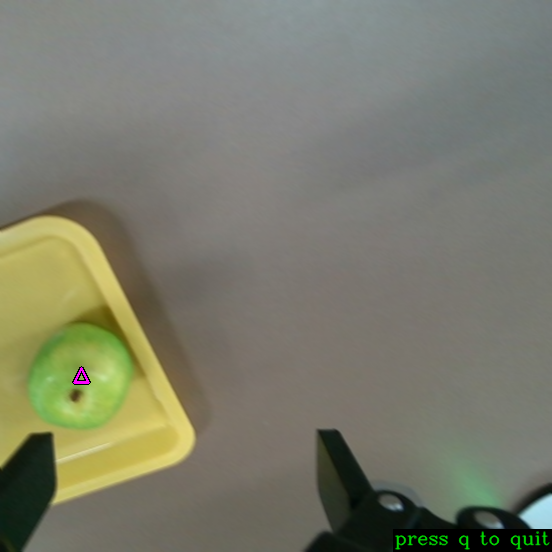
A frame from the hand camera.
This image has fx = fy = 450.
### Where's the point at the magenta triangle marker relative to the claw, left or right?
left

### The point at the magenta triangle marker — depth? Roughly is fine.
13 inches

